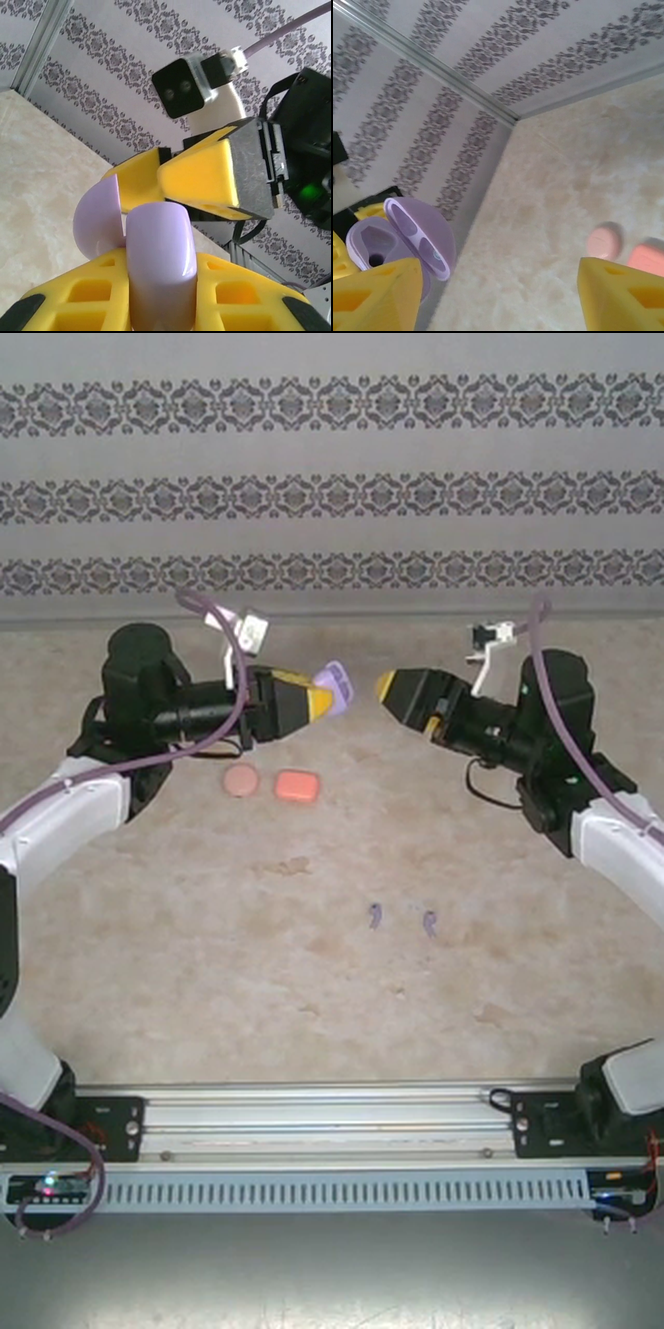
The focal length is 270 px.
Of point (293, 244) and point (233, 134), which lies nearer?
point (233, 134)

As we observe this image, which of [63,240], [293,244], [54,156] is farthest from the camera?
[293,244]

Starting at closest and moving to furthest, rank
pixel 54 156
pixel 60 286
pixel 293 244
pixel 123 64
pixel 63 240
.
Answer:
pixel 60 286 < pixel 63 240 < pixel 54 156 < pixel 123 64 < pixel 293 244

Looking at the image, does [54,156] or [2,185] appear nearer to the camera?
[2,185]

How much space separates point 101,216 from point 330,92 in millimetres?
208

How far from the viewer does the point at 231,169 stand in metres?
0.132

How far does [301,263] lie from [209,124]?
0.733 meters

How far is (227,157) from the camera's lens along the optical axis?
132mm

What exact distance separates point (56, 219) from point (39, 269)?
0.098 meters

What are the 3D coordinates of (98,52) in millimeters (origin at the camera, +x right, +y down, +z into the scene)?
(-166, -279, 667)

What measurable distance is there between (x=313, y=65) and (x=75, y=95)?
580 millimetres

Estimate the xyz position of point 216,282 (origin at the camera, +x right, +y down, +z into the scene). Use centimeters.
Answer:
(1.3, 3.0, 6.9)

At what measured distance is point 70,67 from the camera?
2.273ft

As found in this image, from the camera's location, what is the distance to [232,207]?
0.131 metres

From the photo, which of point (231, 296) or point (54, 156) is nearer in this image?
point (231, 296)

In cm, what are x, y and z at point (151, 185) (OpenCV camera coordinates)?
(-1.1, 1.5, 20.4)

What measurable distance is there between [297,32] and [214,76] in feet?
1.658

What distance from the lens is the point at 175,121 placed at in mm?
694

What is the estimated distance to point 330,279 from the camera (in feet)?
2.535

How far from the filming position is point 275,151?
18.1cm

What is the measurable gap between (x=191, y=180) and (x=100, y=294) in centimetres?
7.4

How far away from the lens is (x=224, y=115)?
209mm

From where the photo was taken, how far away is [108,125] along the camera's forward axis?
732 mm
